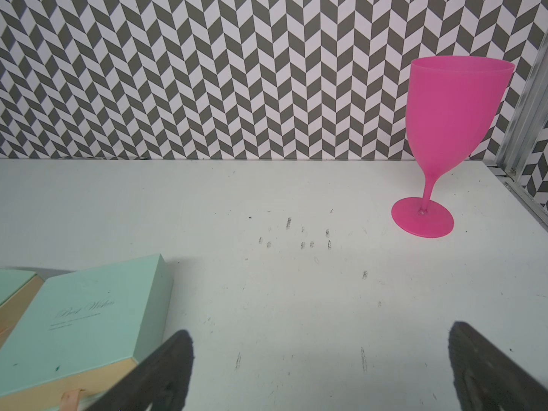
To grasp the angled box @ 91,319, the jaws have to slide left.
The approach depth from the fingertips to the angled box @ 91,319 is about eight centimetres.
